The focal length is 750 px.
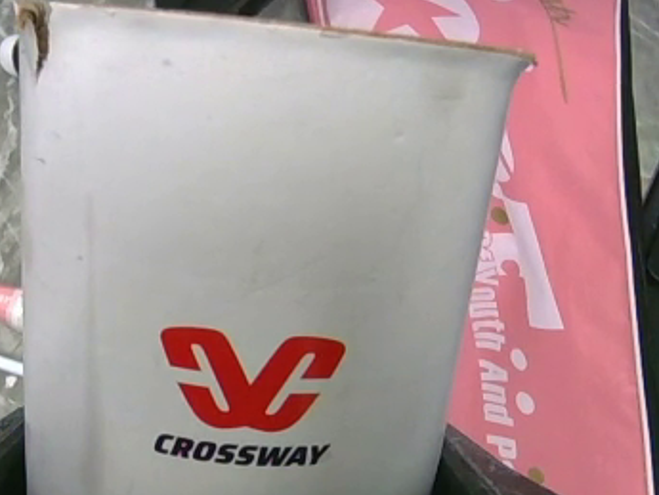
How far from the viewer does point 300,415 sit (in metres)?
0.084

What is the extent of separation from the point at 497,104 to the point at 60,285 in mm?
55

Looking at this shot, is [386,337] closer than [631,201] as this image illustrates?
Yes

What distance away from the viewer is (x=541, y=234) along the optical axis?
1.477 ft

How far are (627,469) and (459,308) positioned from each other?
32.6 cm

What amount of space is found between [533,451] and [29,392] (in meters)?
0.311

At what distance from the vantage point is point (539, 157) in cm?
48.1

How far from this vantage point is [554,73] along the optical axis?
20.43 inches

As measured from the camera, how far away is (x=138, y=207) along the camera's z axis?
0.256 feet

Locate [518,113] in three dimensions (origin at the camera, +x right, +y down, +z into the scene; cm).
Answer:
(11.8, -8.3, 49.5)

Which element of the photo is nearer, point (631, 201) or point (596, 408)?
point (596, 408)

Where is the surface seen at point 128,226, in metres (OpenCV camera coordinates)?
(-0.021, -0.002, 0.079)

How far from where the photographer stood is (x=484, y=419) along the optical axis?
361 millimetres

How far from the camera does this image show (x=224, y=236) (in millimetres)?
78

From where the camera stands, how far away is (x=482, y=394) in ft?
1.207

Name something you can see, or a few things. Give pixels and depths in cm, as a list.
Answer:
- tube (249, 216): 7.7 cm

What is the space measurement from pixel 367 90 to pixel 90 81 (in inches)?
1.11

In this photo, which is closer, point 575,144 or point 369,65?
point 369,65
